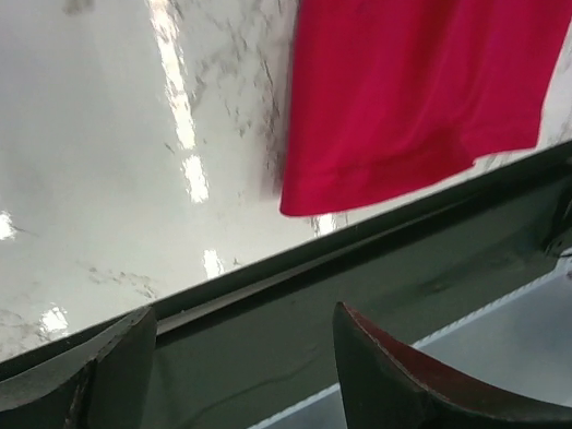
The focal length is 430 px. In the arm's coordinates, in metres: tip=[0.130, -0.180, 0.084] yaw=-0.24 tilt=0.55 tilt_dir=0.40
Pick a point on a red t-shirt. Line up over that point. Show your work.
Red t-shirt: at (413, 86)
Going straight down, the gripper lands at: (171, 222)
Offset right in the image ~ 0.129 m
Offset up in the image ~ 0.054 m
Image right, in the arm's axes = (cos(yaw), sin(yaw)) = (cos(-0.24), sin(-0.24)) = (0.971, -0.238)
Image up, in the arm's axes = (-sin(yaw), cos(yaw)) = (0.238, 0.971)
Move = offset right * image right + offset up * image up = 0.129 * (0.971, -0.238) + 0.054 * (0.238, 0.971) = (0.138, 0.022) m
New position = tip + move = (0.130, -0.180) + (0.138, 0.022) = (0.268, -0.158) m
Length of the move = sqrt(0.138**2 + 0.022**2) = 0.140 m
Lined up already (within 0.02 m)? 0.140 >= 0.02, so no
